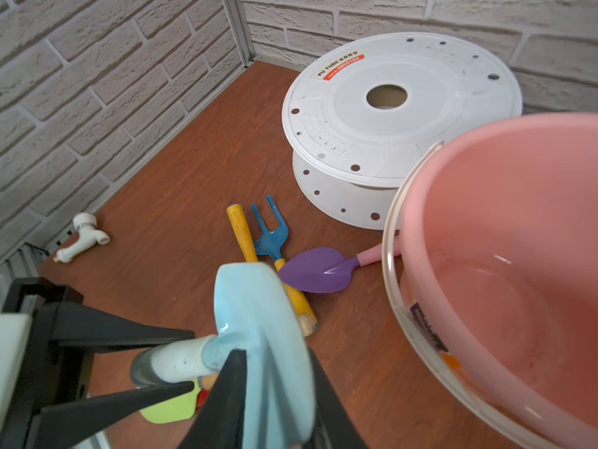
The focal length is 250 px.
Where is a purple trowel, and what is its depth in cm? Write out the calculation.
Pixel: (318, 272)
Endpoints: (329, 247), (331, 292)
Apparent size = sqrt((331 - 329)**2 + (292 - 247)**2) = 45 px
Physical size ~ 6.2 cm
Distance from the camera = focal length * physical size / apparent size = 250 * 6.2 / 45 = 34.4 cm
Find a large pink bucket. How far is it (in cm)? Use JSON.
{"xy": [523, 211], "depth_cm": 23.1}
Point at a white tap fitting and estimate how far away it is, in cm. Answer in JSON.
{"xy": [84, 220], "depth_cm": 49.8}
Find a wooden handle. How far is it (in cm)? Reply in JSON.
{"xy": [236, 216], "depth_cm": 39.9}
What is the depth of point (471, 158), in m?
0.21
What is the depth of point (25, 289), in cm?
15.5
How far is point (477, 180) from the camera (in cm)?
22.4
